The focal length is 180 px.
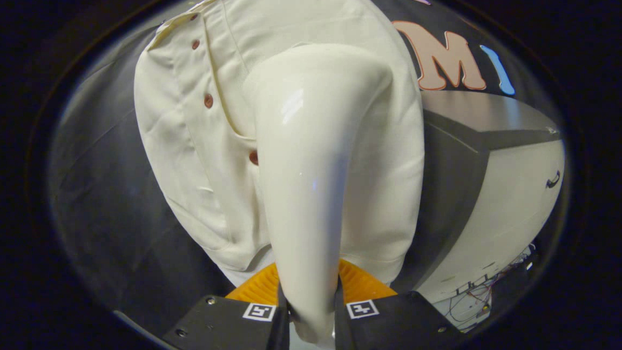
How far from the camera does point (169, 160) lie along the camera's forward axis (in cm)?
17.6

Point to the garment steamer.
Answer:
(313, 165)

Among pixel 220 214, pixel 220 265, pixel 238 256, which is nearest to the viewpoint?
pixel 220 214

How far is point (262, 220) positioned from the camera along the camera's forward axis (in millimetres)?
188

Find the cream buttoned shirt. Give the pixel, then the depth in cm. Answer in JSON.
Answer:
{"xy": [200, 149], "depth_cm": 16.0}

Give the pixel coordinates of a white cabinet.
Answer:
(508, 203)

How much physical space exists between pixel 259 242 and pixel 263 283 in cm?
11.8

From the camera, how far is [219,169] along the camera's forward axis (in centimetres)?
16.5

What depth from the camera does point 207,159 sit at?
0.163 metres

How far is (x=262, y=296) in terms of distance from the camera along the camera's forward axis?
0.073 m

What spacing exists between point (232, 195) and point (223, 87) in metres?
0.128

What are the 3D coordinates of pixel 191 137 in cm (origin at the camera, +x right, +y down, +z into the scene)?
(-12.8, -4.9, 15.5)

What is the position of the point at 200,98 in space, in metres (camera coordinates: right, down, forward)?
(-0.108, -0.089, 0.133)

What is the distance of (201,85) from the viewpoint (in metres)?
0.126

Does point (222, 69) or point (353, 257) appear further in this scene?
point (353, 257)

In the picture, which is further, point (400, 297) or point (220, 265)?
point (220, 265)

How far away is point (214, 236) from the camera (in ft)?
0.738

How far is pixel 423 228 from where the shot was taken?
0.175 m

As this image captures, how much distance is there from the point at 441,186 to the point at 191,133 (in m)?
0.258

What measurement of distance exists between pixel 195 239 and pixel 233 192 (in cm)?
17.3
